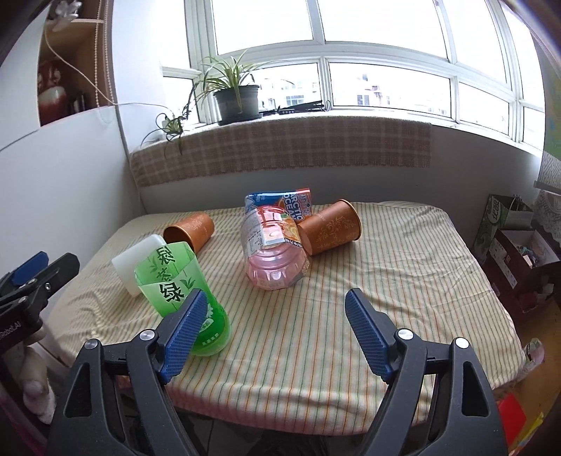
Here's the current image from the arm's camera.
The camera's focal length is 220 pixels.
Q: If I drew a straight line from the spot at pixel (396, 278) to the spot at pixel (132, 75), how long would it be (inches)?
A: My estimate is 38.0 in.
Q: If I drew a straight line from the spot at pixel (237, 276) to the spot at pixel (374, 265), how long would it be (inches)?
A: My estimate is 7.9 in.
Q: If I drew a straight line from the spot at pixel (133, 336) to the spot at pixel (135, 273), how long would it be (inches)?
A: My estimate is 5.4 in.
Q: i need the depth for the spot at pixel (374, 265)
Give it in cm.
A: 28.7 cm.
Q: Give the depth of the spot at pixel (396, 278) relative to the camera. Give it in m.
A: 0.256 m, roughly.
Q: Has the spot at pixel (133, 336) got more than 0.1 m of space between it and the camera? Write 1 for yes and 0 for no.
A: 1
